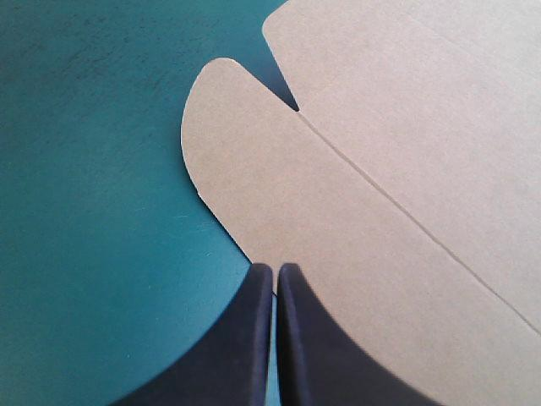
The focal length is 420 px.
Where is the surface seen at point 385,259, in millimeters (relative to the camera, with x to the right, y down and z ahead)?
(73, 48, 265)

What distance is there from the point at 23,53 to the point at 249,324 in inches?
17.42

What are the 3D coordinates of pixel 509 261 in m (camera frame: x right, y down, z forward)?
(0.139, 0.045, 0.244)

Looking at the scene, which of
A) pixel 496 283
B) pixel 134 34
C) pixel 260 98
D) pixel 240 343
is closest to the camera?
pixel 240 343

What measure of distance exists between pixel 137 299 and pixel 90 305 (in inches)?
1.14

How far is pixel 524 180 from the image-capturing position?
0.851 feet

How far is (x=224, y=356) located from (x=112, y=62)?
397 mm

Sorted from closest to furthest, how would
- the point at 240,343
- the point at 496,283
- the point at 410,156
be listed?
1. the point at 240,343
2. the point at 496,283
3. the point at 410,156

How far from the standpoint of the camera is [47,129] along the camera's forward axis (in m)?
0.360

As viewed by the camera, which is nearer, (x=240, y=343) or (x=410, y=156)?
(x=240, y=343)

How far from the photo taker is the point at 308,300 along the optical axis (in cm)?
9.6

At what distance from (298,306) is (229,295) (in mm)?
189

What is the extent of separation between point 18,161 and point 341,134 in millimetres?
257

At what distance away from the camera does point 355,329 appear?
252 mm

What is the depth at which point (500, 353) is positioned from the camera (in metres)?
0.228

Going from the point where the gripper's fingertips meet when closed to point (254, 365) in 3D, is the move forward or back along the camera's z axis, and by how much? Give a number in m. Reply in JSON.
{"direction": "back", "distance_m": 0.052}

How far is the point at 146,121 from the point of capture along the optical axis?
365 mm

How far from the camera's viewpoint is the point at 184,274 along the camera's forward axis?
28.2 cm

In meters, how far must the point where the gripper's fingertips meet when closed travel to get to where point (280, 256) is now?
0.162

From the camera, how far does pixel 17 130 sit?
35.9 cm

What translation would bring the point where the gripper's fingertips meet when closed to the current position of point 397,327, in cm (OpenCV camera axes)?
(7.4, 5.3, 12.4)

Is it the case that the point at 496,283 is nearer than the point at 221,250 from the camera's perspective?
Yes

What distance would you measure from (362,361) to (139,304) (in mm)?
225

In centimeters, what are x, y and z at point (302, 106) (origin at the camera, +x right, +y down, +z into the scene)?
(2.6, -6.0, 32.5)

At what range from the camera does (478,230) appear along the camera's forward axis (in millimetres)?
256

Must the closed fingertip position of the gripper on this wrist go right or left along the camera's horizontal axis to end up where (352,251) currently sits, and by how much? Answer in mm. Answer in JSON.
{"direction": "right", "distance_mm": 53}

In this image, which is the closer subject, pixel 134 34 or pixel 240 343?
pixel 240 343
